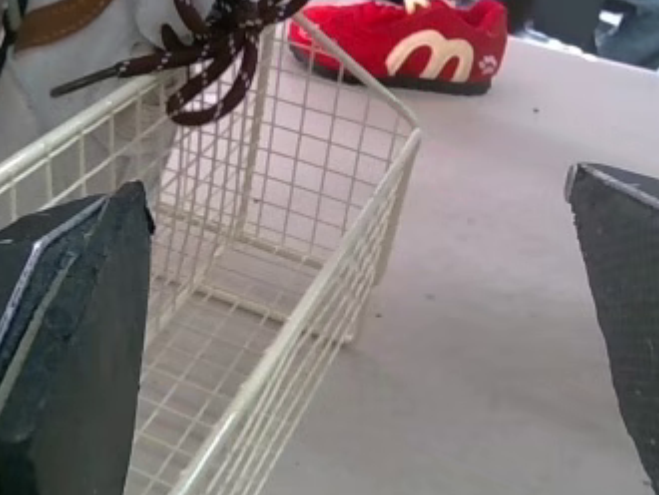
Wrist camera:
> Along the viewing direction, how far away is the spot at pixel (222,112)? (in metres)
0.252 metres
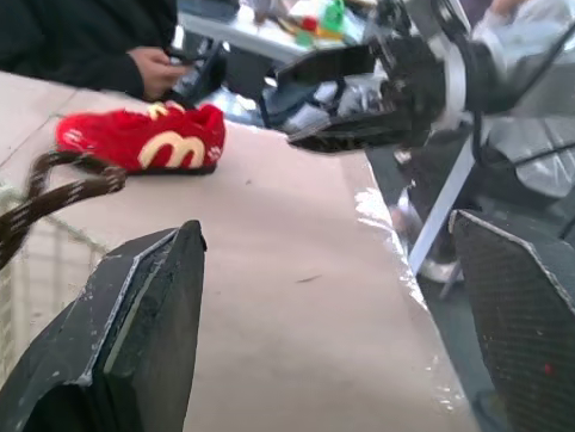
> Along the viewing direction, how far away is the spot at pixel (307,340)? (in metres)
0.342 metres
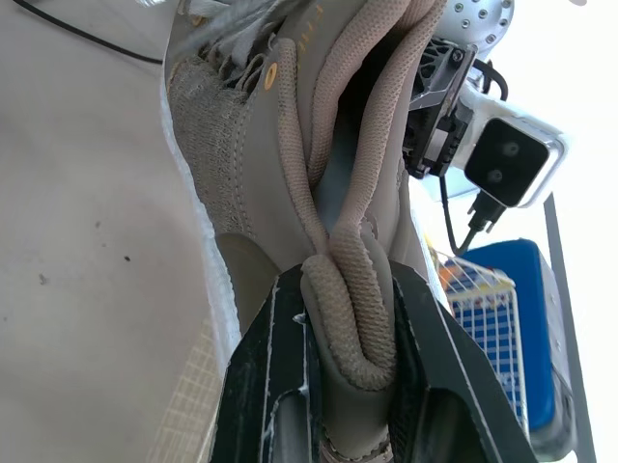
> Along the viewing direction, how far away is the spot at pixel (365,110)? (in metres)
0.081 metres
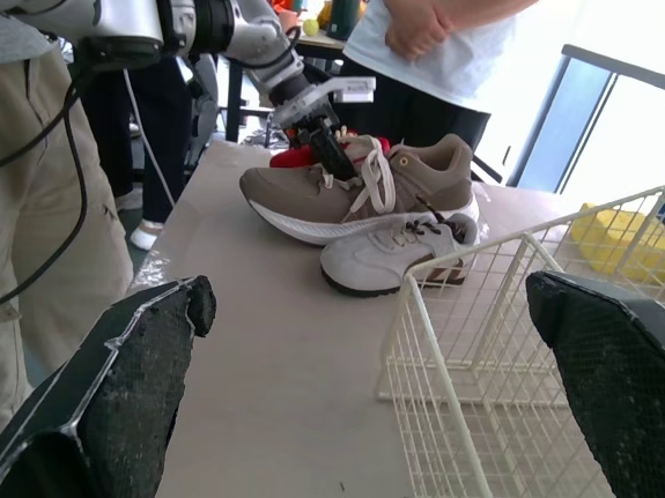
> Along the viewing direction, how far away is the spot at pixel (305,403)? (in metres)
0.311 metres
